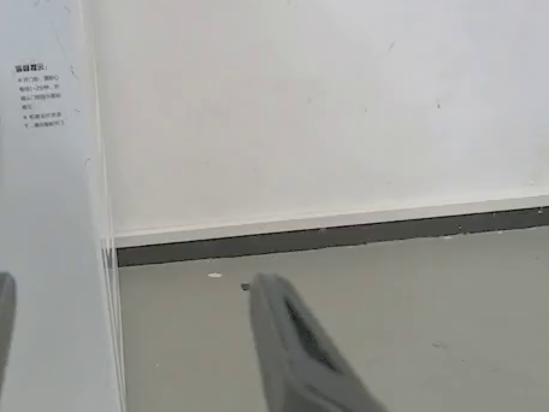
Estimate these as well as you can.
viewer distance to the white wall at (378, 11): 39.4 inches
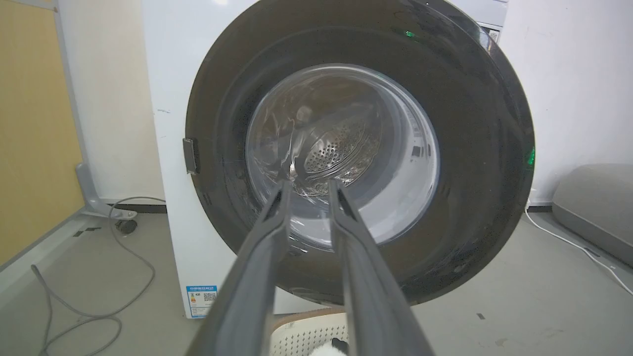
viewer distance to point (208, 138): 15.7 inches
